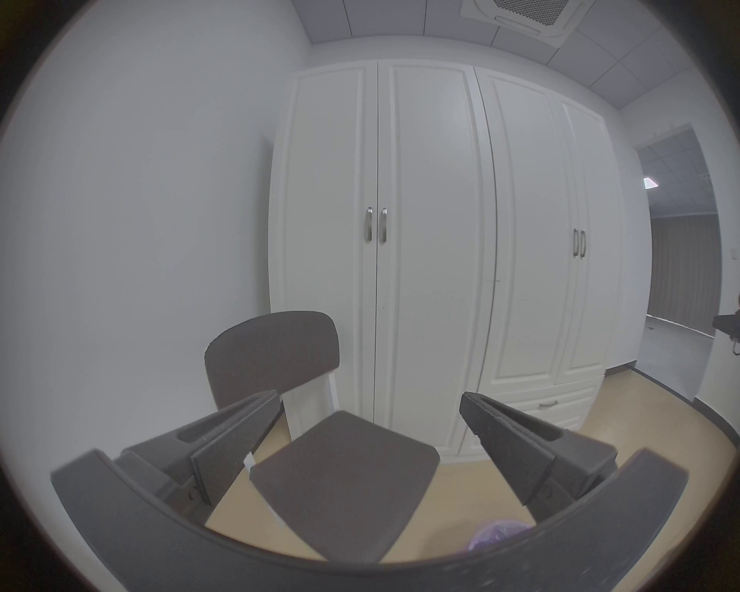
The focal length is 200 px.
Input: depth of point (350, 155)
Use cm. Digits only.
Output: 58.5
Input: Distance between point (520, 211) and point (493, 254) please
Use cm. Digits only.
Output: 19.1
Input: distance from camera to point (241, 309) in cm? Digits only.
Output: 81.0
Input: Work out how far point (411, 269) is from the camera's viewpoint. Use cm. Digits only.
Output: 62.8
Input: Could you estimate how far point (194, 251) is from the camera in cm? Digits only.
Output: 55.3
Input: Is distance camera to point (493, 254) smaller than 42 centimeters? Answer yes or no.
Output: No.
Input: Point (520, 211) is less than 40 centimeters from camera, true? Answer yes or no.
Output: No.
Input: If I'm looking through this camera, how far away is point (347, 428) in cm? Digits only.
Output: 54.2
